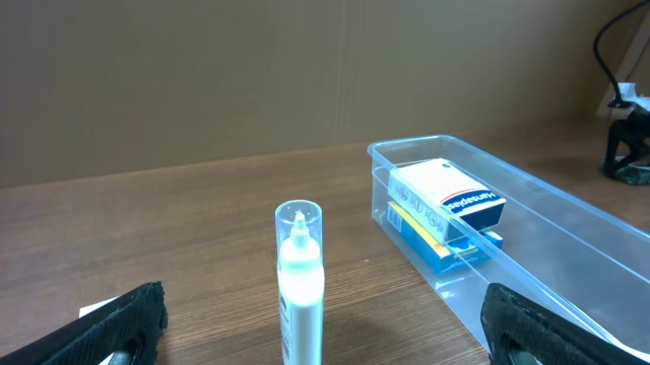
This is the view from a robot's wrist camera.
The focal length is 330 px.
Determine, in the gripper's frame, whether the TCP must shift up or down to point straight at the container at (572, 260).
down
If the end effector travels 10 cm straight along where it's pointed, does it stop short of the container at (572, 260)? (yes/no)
yes
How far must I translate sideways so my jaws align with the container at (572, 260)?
right 24 cm
